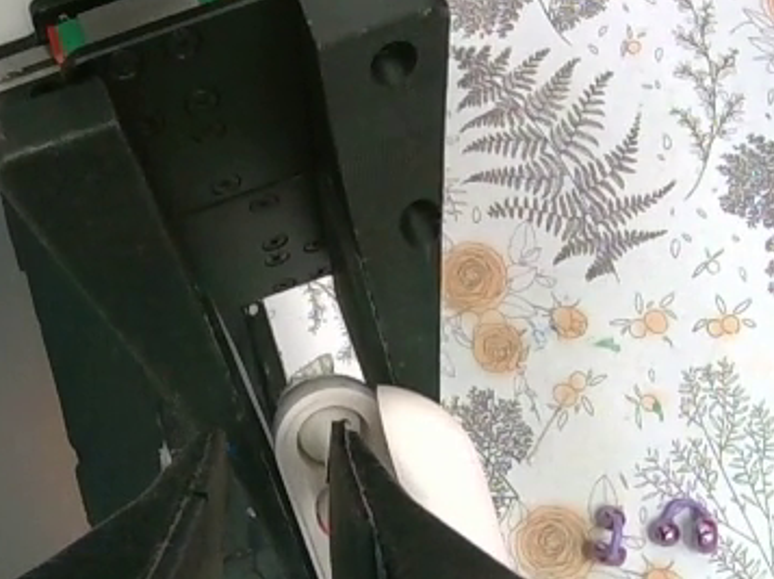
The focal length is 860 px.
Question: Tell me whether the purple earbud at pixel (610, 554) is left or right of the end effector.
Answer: right

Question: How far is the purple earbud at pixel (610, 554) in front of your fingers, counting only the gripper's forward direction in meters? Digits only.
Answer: 0.107

